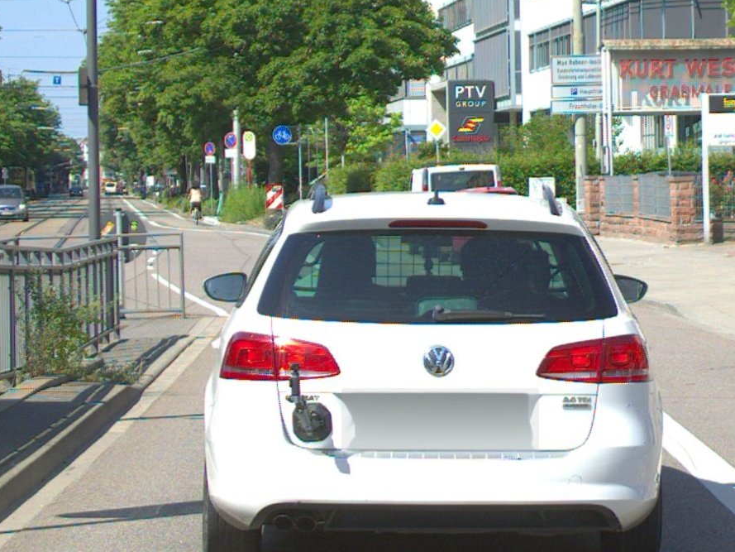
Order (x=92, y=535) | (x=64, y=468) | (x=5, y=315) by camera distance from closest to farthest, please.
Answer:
(x=92, y=535) → (x=64, y=468) → (x=5, y=315)

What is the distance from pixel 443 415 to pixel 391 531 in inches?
17.0

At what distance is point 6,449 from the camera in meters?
14.1

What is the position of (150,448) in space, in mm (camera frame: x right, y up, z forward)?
(-1166, -919, 15279)

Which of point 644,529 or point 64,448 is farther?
point 64,448

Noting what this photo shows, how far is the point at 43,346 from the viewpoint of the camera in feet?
63.1

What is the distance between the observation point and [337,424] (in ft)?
31.6

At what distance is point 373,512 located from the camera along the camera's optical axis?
953 centimetres

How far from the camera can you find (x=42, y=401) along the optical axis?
54.5ft

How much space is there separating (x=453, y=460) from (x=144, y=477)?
4.64 m

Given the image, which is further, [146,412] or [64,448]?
[146,412]

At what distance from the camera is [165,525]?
12.1 m

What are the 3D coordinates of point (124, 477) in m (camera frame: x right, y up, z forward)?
(-1.19, -0.98, 13.99)

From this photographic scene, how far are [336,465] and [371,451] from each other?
126mm

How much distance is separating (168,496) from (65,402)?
389 cm

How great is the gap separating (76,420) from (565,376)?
6.55 metres

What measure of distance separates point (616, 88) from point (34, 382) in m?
57.3

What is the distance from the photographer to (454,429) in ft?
31.4

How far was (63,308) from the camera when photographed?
2012 cm

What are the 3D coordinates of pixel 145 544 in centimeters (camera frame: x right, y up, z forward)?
(-89, -107, 1147)

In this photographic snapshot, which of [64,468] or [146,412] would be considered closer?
[64,468]

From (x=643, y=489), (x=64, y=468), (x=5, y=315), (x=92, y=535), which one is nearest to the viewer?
(x=643, y=489)

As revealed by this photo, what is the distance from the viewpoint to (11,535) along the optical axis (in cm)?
1168
